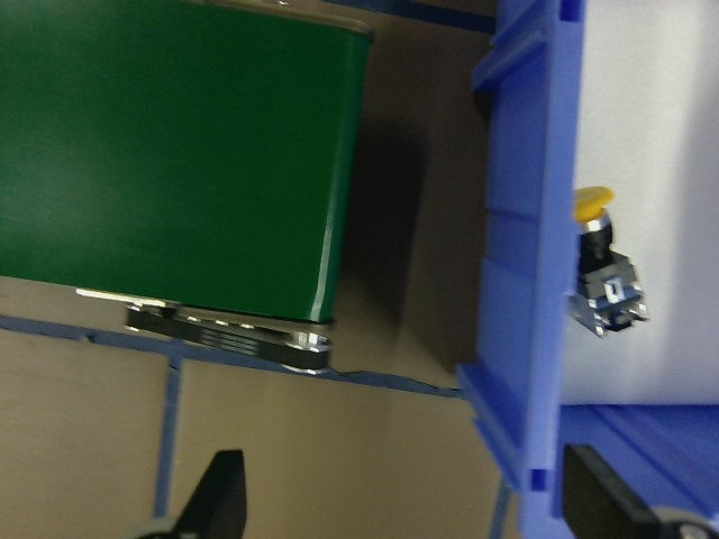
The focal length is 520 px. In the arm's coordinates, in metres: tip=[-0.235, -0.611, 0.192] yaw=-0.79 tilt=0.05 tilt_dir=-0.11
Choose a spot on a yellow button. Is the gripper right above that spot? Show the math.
Yellow button: pixel (590, 199)
Going straight down, the gripper lands at: (370, 332)
Error right in the image ≈ 0.123 m
Error up in the image ≈ 0.084 m
Image right, in the arm's axes = (cos(yaw), sin(yaw)) = (cos(-0.79), sin(-0.79)) = (0.704, -0.710)
Image up, in the arm's axes = (-sin(yaw), cos(yaw)) = (0.710, 0.704)
Move = error right · image right + error up · image up = 0.123 · (0.704, -0.710) + 0.084 · (0.710, 0.704) = (0.146, -0.028) m
Goal = tip + move = (-0.235, -0.611) + (0.146, -0.028) = (-0.089, -0.639) m
Length of the move = √(0.146² + (-0.028)²) = 0.149 m
Lined up (within 0.02 m)? 0.149 ≥ 0.02, so no
